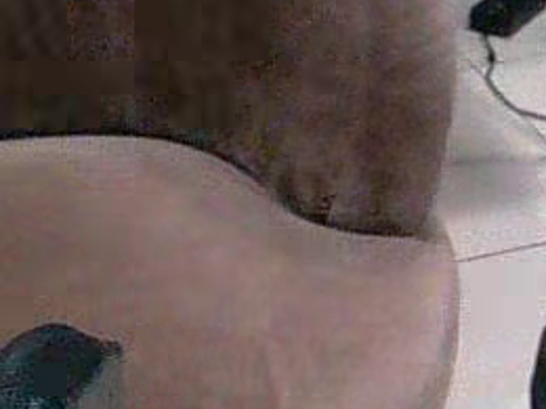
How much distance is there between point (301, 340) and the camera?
58.4 centimetres

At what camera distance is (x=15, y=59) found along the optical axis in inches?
32.24

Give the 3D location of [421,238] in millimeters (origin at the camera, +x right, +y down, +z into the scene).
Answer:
(122, 30, 706)

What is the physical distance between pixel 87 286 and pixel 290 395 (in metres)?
0.17

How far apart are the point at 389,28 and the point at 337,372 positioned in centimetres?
24.3

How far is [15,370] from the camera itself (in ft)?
0.26

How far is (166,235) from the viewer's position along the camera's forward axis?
67.2 cm

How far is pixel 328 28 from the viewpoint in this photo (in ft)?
2.06

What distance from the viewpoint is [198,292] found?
0.61 metres

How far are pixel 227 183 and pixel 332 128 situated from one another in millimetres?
140

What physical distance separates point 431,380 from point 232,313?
15.6 cm

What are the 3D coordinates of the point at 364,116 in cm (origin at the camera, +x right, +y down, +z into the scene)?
(6.7, -6.3, 63.8)

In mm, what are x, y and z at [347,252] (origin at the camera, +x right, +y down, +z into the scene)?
(58, 40, 675)

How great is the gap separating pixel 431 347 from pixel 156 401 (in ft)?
0.70

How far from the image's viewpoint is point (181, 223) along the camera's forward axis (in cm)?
69.3

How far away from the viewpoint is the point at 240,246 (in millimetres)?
667

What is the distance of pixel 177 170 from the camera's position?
2.546 ft
